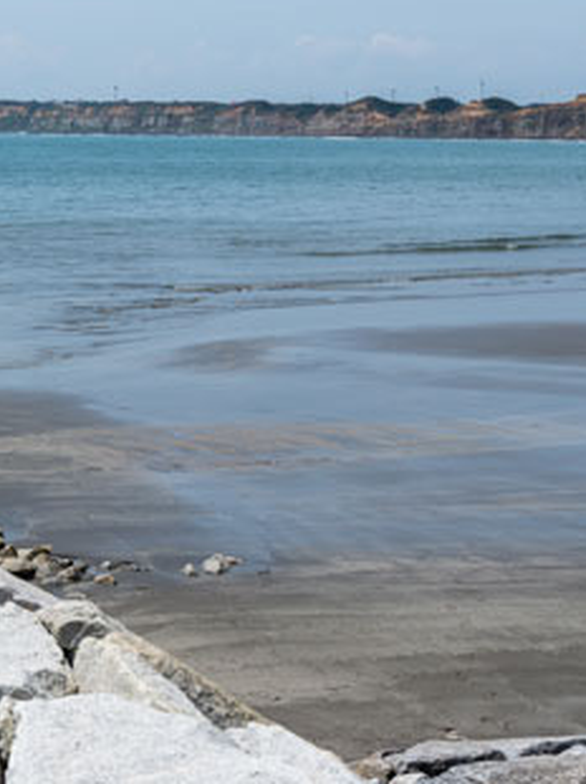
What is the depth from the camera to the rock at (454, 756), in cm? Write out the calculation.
Edges: (390, 774), (499, 748)
True span across the view ≈ 33.2 cm
Span in the image = √((499 - 390)² + (774 - 748)²) = 112 px
Focal length ≈ 1440 px
Distance = focal length · true span / span in the image = 1440 · 33.2 / 112 = 426.9 cm
